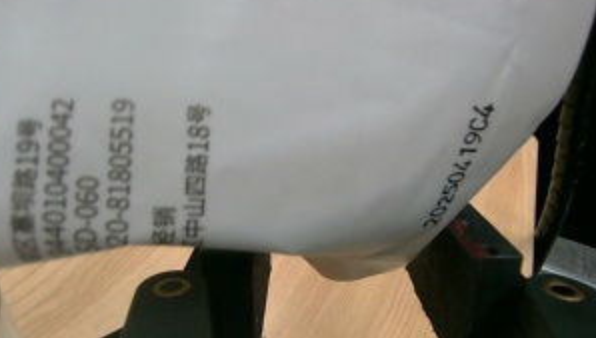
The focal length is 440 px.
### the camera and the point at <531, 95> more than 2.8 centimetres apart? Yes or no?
yes

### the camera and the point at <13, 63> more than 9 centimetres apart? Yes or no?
no

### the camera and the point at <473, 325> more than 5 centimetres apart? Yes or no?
yes

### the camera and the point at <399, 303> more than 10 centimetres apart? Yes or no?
yes

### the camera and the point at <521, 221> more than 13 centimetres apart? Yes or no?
yes

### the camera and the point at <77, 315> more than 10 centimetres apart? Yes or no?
yes

